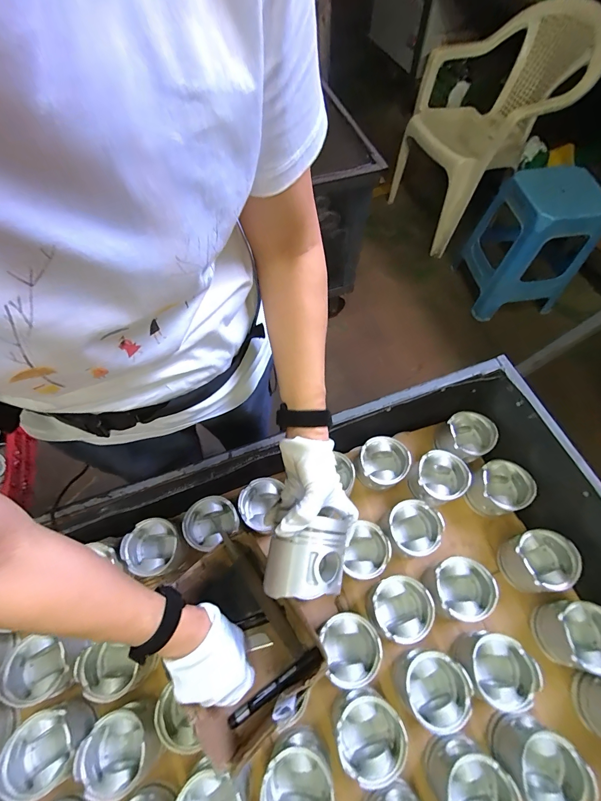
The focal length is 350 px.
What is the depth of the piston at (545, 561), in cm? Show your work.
Endpoints: (497, 561), (582, 561)
Physical size ≈ 15.0 cm
Size in pixels = 582 - 497 = 85 px
Depth = focal length · physical size / size in pixels = 350 · 15.0 / 85 = 61.8 cm
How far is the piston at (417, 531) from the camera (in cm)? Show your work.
Endpoints: (383, 525), (444, 525)
Physical size ≈ 11.4 cm
Size in pixels = 444 - 383 = 61 px
Depth = focal length · physical size / size in pixels = 350 · 11.4 / 61 = 65.4 cm
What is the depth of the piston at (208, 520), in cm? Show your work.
Endpoints: (185, 540), (232, 504)
Physical size ≈ 11.0 cm
Size in pixels = √((232 - 185)² + (540 - 504)²) = 59 px
Depth = focal length · physical size / size in pixels = 350 · 11.0 / 59 = 65.3 cm
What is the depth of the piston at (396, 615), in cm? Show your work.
Endpoints: (401, 574), (401, 645)
Physical size ≈ 12.0 cm
Size in pixels = 645 - 574 = 71 px
Depth = focal length · physical size / size in pixels = 350 · 12.0 / 71 = 59.2 cm
